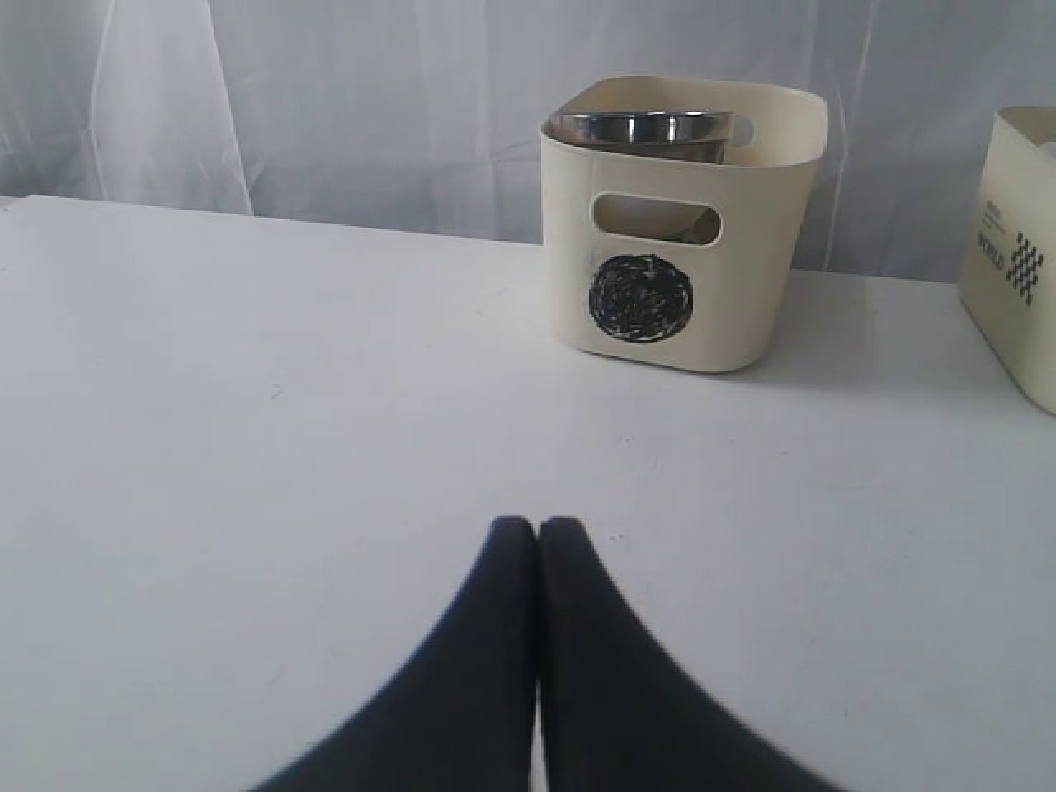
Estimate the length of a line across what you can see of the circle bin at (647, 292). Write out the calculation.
Real span ≈ 18.0 cm
Edges: (543, 207), (797, 235)
Apparent span = sqrt((797 - 543)^2 + (235 - 207)^2) = 256 px
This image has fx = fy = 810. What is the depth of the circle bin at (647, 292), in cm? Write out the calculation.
Depth = focal length * real span / apparent span = 810 * 18.0 / 256 = 57.0 cm
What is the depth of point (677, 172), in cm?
52.9
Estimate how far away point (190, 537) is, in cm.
41.7
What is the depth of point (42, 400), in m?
0.53
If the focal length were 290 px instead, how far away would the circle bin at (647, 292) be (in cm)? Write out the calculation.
Depth = focal length * real span / apparent span = 290 * 18.0 / 256 = 20.4 cm
